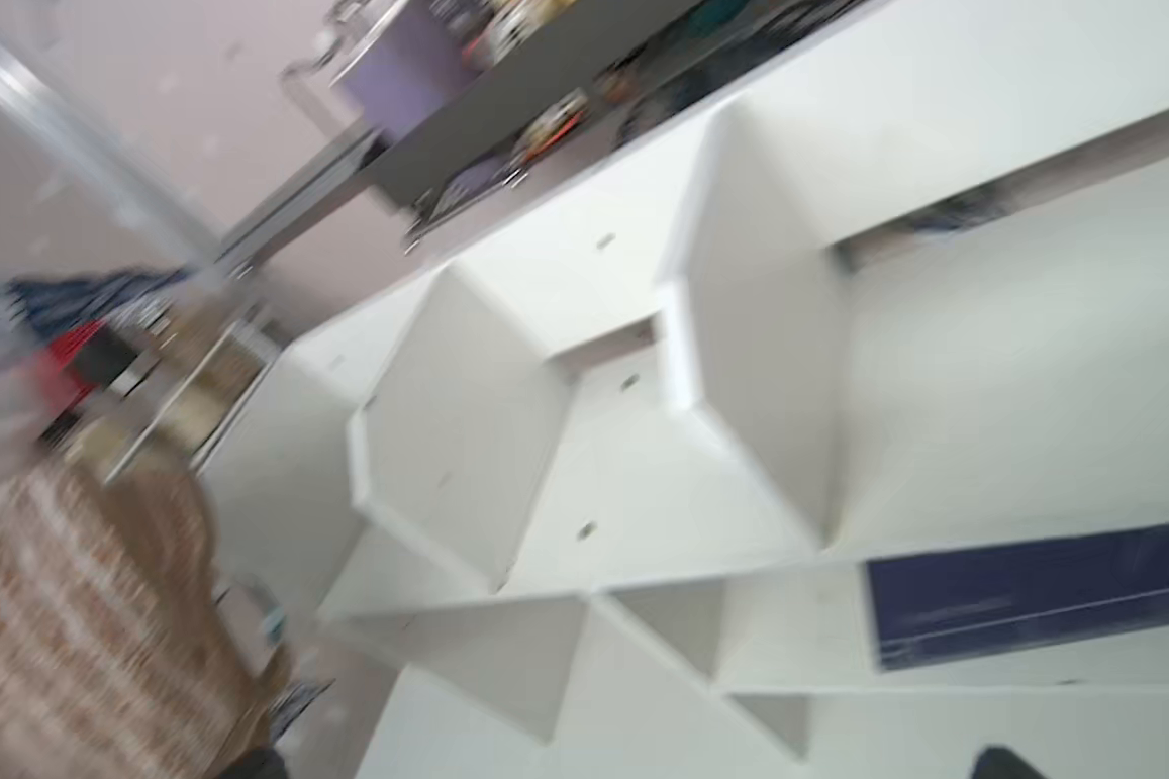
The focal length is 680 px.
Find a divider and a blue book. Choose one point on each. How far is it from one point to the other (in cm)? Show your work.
Divider: pixel (458, 420), depth ≈ 38.4 cm
Blue book: pixel (1038, 593), depth ≈ 31.2 cm
Offset in the image plane ≈ 29.2 cm
Depth offset = 38.4 - 31.2 = 7.2 cm
Total distance = √(offset in the image plane² + depth offset²) = √(29.2² + 7.2²) = 30.1 cm
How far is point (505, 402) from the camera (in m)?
0.41
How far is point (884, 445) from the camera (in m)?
0.28
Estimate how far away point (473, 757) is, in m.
0.66
